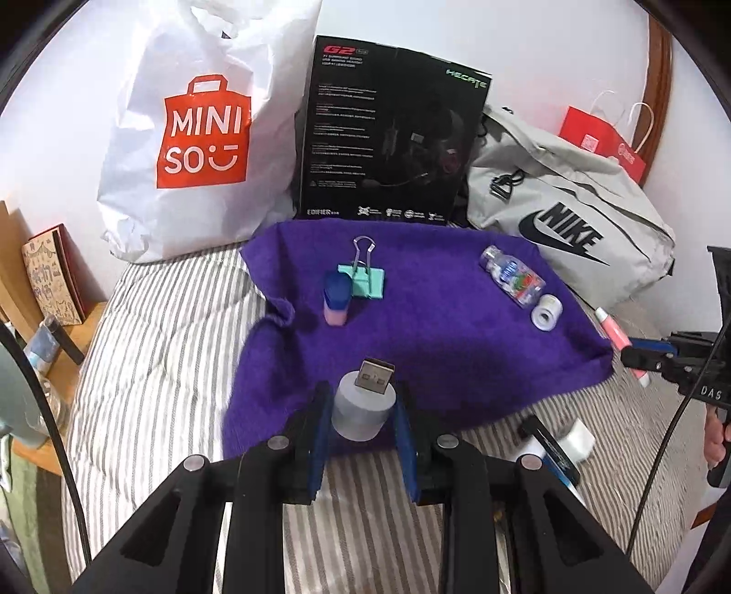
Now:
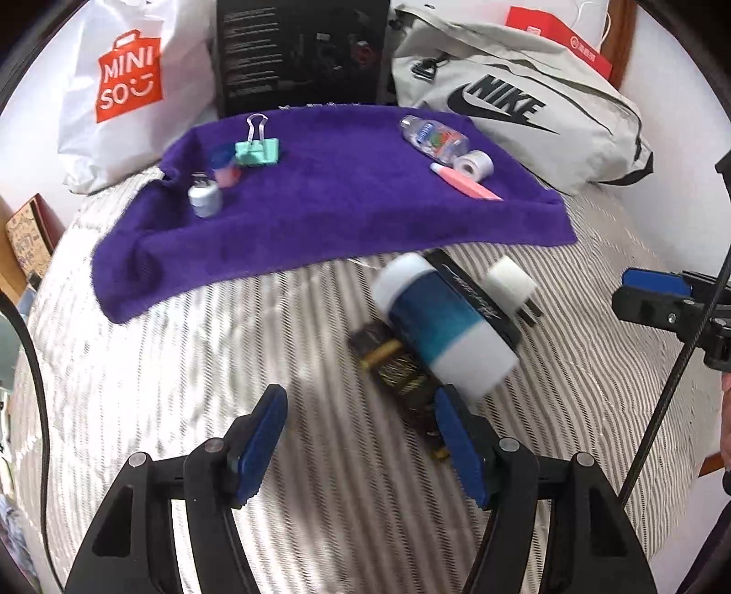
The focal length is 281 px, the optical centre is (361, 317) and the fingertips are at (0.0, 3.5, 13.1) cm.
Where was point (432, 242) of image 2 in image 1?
[524, 403]
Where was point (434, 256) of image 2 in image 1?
[530, 421]
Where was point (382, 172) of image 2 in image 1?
[478, 320]
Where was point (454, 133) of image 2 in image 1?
[535, 277]
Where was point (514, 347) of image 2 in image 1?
[576, 486]
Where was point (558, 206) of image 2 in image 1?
[607, 356]
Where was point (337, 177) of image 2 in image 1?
[445, 327]
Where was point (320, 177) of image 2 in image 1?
[429, 325]
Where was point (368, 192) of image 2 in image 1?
[472, 347]
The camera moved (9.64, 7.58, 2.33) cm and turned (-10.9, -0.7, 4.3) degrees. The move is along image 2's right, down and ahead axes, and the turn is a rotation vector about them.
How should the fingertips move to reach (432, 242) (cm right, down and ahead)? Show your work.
In image 1: (524, 403)
Lens distortion: too large to triangulate
Depth ≈ 18.1 cm
Right of the camera ≈ 4.8 cm
Down from the camera ≈ -5.0 cm
From the fingertips = (right, down, depth) - fingertips = (4.8, -5.0, 18.1) - (0.0, 3.5, 13.1) = (4.8, -8.5, 5.0) cm
Between the fingers? no
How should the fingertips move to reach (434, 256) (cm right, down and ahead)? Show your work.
In image 1: (530, 421)
Lens distortion: too large to triangulate
Depth ≈ 16.9 cm
Right of the camera ≈ 4.6 cm
Down from the camera ≈ -3.8 cm
From the fingertips = (right, down, depth) - fingertips = (4.6, -3.8, 16.9) - (0.0, 3.5, 13.1) = (4.6, -7.3, 3.8) cm
Between the fingers? no
